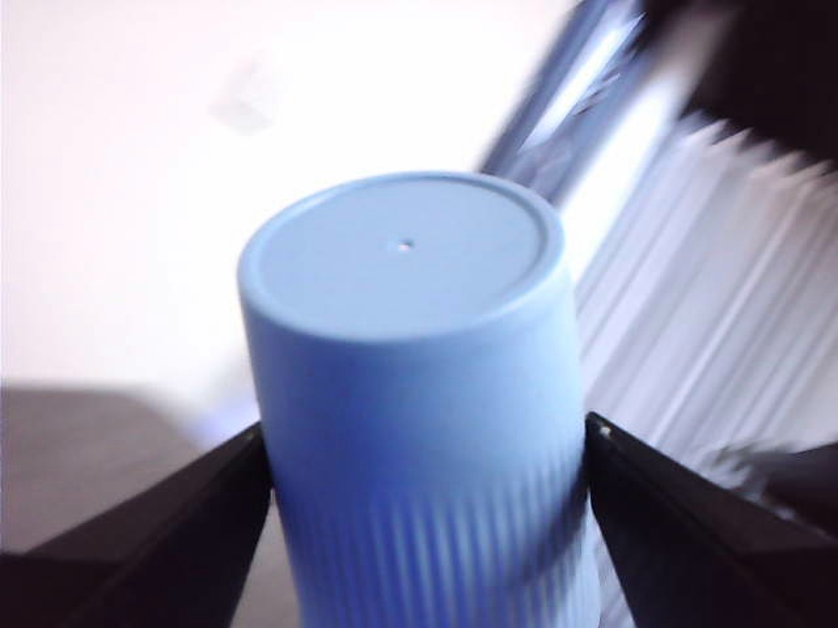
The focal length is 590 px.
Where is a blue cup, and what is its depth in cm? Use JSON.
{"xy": [413, 394], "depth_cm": 8.6}
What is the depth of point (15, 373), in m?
0.743
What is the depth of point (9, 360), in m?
0.727
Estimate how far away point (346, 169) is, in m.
0.980
